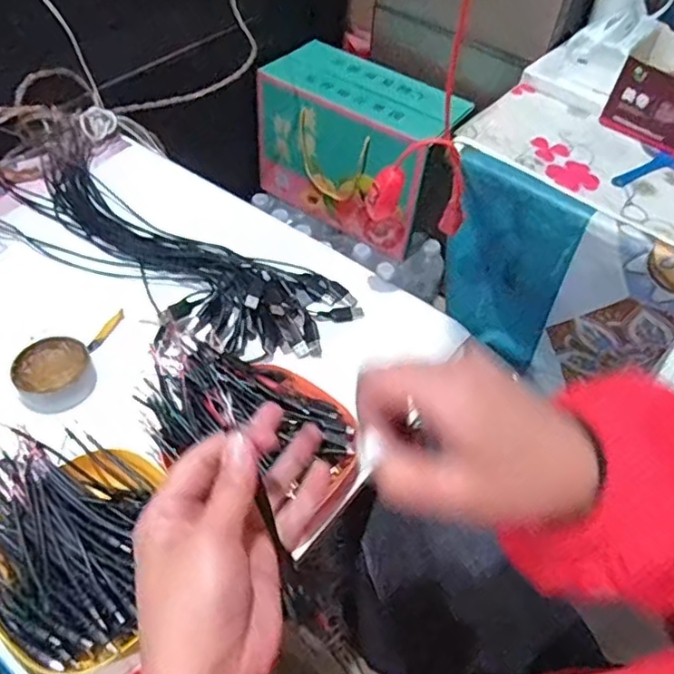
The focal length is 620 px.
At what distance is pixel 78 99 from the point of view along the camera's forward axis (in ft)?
2.526

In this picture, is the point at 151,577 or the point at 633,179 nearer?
the point at 151,577

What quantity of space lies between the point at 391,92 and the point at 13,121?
1.832 ft

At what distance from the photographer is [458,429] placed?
282 millimetres

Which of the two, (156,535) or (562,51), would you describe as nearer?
(156,535)

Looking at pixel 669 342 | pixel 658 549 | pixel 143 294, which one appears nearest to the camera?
pixel 658 549

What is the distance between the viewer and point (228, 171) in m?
1.152

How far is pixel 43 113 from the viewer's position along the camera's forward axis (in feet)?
2.385

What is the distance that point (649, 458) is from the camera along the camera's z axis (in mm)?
295

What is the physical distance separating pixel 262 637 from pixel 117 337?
0.367 meters

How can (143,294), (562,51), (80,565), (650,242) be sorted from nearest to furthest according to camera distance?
(80,565) → (143,294) → (650,242) → (562,51)

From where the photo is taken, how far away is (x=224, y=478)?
314mm

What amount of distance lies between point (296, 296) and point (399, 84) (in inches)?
21.69

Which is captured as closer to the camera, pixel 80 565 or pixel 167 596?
pixel 167 596

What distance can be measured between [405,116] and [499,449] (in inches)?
31.02

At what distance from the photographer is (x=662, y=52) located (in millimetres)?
856

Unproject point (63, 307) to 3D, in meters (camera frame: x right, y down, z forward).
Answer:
(-0.268, -0.028, 0.612)

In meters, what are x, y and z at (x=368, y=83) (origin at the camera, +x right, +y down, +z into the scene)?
(0.052, -0.417, 1.017)

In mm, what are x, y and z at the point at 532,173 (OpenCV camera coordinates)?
(240, -201, 760)

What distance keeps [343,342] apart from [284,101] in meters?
0.573

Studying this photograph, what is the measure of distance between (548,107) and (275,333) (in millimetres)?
549

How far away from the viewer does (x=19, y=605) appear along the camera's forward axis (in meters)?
0.406

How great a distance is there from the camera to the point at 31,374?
53.3cm
